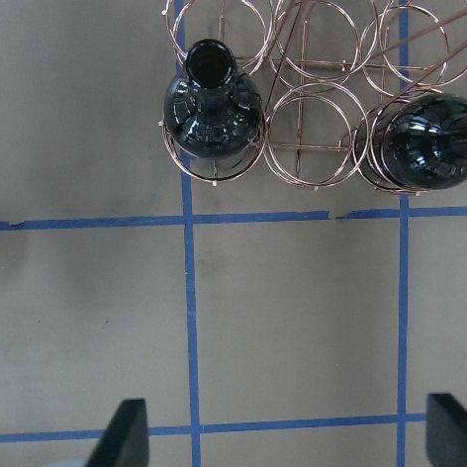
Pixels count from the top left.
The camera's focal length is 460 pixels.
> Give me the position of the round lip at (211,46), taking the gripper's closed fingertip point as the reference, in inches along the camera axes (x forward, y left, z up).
(3.0, 1.3, 6.2)
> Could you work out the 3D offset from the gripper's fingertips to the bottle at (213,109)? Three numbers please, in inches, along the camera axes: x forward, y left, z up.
(5.0, 1.4, 5.4)
